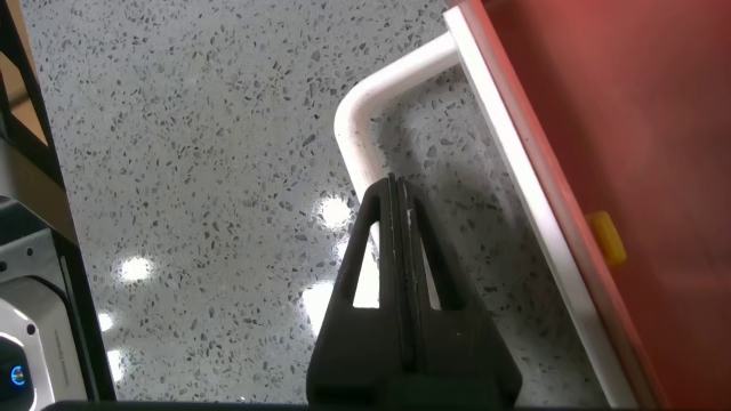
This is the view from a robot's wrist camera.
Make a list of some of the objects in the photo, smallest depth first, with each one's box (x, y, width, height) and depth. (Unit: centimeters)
yellow block: [586, 211, 41, 55]; 12.9 cm
red drawer with white handle: [335, 0, 396, 408]; 13.6 cm

